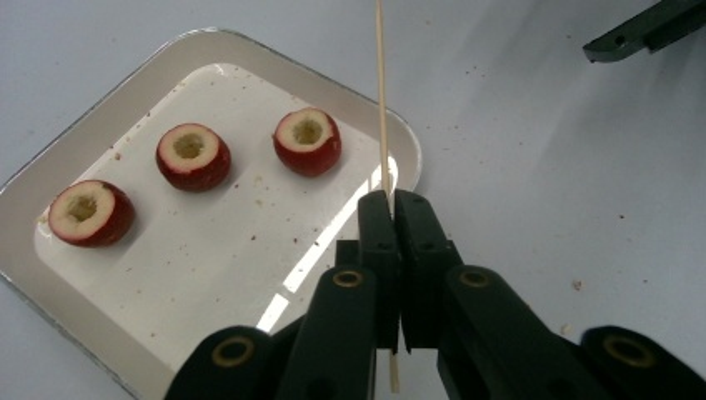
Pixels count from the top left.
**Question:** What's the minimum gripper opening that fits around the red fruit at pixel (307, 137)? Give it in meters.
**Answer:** 0.03 m.

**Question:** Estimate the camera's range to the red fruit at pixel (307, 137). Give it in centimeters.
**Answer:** 17 cm.

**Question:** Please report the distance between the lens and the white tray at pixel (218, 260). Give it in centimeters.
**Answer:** 16 cm.

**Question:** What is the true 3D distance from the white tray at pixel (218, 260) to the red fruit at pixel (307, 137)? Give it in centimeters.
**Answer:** 7 cm.

